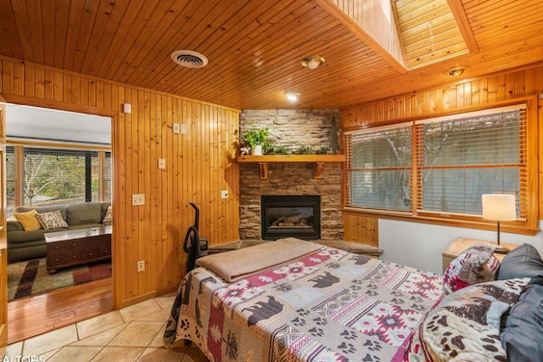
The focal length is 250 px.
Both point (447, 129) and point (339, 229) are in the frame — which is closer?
point (447, 129)

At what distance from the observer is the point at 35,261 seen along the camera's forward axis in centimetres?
411

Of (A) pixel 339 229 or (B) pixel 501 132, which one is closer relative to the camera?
(B) pixel 501 132

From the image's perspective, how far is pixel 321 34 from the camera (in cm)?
187

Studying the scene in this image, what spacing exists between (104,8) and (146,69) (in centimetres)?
95

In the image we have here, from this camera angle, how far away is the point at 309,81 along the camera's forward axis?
9.30 feet

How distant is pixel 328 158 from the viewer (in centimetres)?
379

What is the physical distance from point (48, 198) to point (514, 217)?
790cm

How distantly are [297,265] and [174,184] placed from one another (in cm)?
197

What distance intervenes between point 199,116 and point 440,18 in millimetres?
2890

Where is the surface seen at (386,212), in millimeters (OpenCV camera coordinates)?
(1639, 443, 3627)

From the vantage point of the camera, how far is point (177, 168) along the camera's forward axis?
3.33 m

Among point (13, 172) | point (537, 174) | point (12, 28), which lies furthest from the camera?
point (13, 172)

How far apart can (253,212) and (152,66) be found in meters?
2.48

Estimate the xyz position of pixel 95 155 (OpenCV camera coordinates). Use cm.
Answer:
(-440, -65, 614)

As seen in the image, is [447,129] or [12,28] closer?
[12,28]

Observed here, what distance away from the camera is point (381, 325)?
1.41 m

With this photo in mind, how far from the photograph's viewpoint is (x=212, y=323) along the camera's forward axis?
1.72 meters

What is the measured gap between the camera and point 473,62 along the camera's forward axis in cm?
244

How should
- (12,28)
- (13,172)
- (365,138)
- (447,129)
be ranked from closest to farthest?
1. (12,28)
2. (447,129)
3. (365,138)
4. (13,172)

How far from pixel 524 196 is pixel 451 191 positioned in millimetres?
625

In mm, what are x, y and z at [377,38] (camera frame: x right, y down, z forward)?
(870, -1181, 2037)

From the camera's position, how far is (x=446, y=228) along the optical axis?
3137 millimetres
